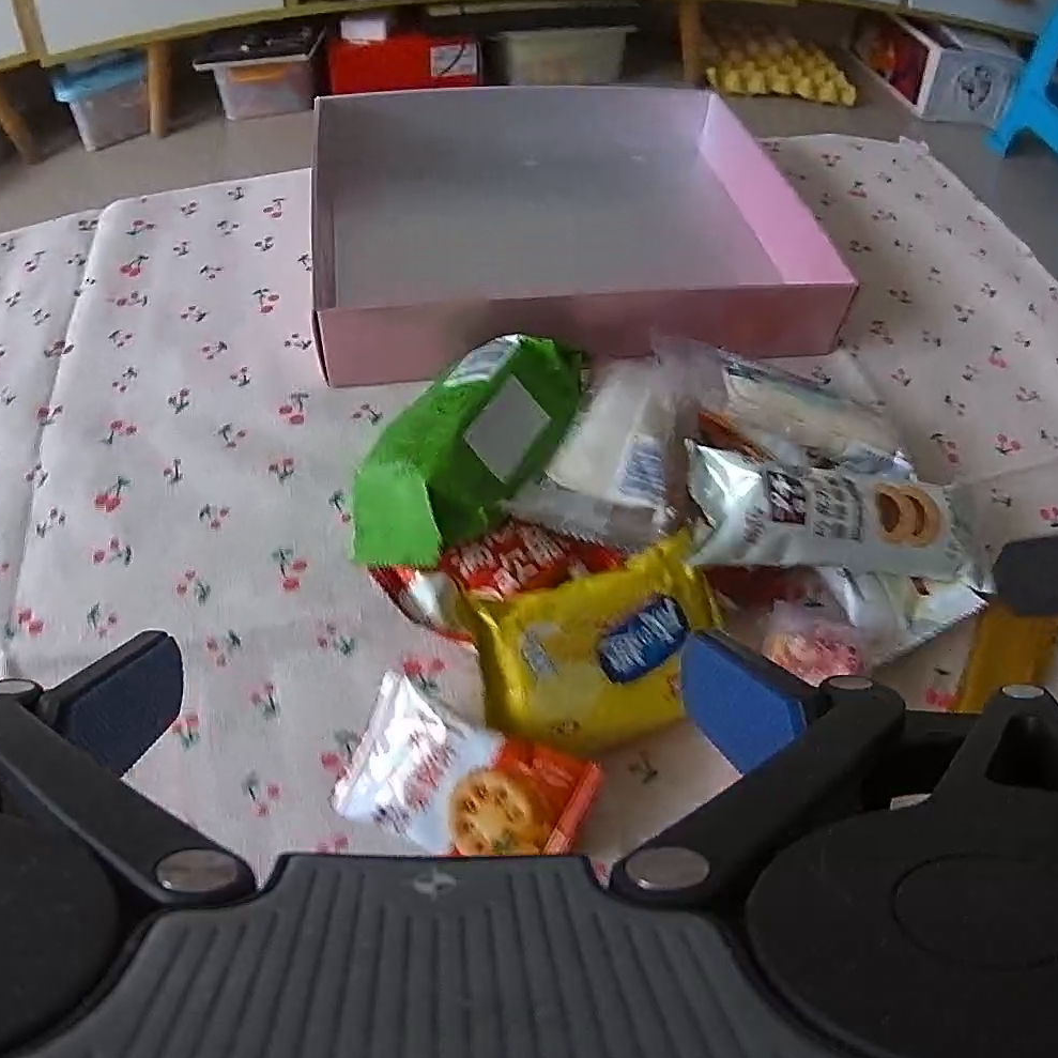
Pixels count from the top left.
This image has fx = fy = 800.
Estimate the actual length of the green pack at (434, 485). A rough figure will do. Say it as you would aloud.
eleven centimetres
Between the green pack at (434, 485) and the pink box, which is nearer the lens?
the green pack
